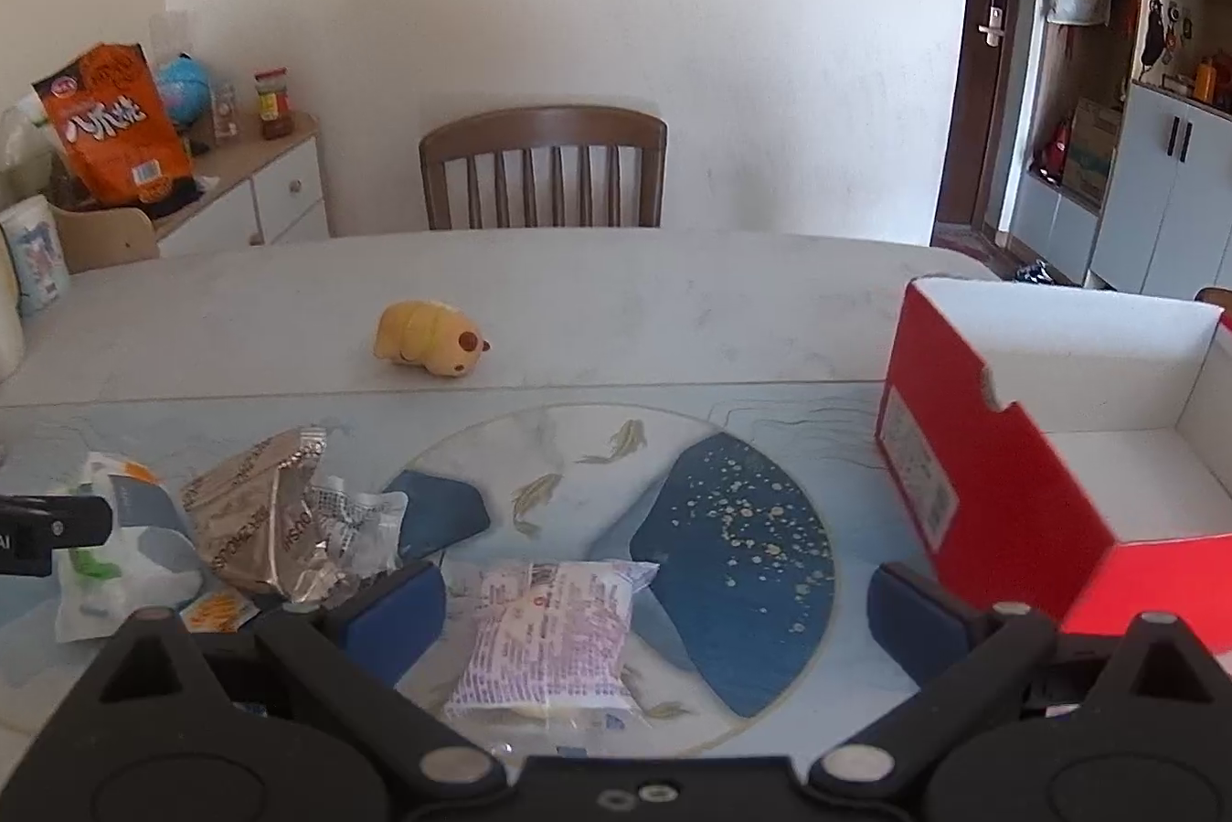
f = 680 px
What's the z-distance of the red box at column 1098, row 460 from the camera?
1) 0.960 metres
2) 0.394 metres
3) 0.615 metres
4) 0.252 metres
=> 2
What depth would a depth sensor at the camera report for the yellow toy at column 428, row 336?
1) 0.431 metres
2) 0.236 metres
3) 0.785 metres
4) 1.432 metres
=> 1
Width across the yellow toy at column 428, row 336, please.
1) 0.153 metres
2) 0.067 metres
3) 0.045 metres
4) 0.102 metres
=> 3
